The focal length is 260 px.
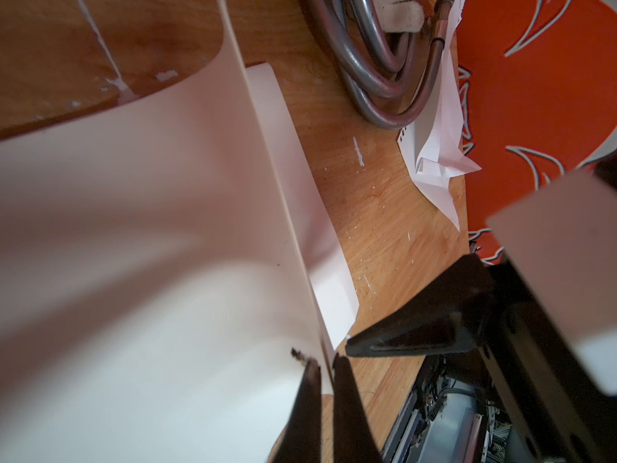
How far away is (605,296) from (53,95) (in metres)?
0.174

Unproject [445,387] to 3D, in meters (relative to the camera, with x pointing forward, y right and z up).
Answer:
(0.409, 0.217, -0.231)

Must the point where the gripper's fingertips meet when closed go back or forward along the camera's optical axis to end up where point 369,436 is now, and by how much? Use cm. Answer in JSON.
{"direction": "back", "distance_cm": 3.2}

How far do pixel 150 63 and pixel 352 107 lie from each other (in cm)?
15.9

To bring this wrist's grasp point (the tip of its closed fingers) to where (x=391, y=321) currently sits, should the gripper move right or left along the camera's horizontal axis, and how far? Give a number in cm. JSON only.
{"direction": "right", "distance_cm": 4.0}

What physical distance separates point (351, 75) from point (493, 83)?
0.506m

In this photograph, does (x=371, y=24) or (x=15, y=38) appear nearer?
(x=15, y=38)

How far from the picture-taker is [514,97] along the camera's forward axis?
0.500 metres

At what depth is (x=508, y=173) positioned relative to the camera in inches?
21.86

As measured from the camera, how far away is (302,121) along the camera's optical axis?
7.12 inches

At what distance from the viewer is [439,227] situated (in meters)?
0.411

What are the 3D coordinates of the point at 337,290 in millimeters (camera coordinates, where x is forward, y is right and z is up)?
(219, 25, -46)

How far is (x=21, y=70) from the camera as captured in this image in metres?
0.087

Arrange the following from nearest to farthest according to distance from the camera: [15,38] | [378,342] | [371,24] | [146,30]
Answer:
[15,38] < [146,30] < [378,342] < [371,24]

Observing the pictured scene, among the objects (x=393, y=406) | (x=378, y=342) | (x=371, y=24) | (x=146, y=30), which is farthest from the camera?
(x=393, y=406)

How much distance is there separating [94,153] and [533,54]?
0.678 metres

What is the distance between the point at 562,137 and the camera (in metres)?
0.477

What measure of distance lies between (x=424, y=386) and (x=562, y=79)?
21.84 inches

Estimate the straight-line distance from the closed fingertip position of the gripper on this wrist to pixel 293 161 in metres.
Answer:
0.123

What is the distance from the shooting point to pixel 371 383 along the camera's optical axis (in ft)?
0.877

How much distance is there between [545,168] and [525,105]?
0.408 ft

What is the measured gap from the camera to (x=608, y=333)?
59mm

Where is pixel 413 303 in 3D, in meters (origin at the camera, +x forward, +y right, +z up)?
(0.134, 0.055, -0.035)

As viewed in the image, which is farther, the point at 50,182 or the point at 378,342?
the point at 378,342

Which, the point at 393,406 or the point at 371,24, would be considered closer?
the point at 371,24

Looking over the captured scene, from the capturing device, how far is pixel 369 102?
8.55 inches

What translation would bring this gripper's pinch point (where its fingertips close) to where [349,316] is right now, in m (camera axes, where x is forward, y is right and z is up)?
(0.137, 0.035, -0.023)
